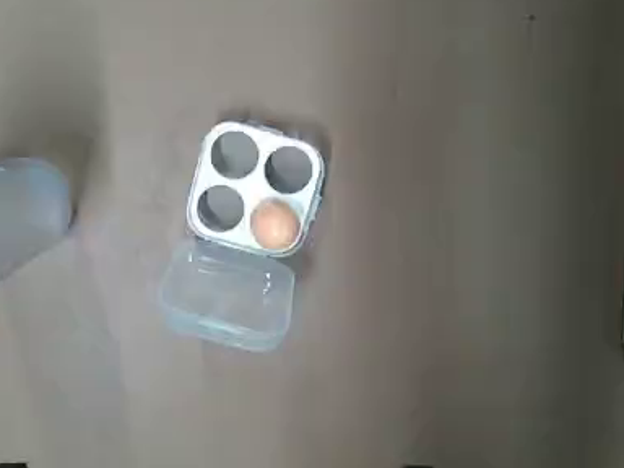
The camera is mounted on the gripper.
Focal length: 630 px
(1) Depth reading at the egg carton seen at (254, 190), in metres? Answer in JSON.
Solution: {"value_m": 0.539}
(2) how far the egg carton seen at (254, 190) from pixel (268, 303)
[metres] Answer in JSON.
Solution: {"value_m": 0.099}
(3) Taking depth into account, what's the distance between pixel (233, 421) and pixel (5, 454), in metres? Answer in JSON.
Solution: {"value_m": 0.233}
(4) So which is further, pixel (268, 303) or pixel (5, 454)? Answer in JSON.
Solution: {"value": "pixel (5, 454)"}
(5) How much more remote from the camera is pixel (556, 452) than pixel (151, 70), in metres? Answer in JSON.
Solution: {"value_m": 0.091}
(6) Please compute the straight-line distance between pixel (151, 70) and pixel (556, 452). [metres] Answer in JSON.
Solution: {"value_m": 0.530}
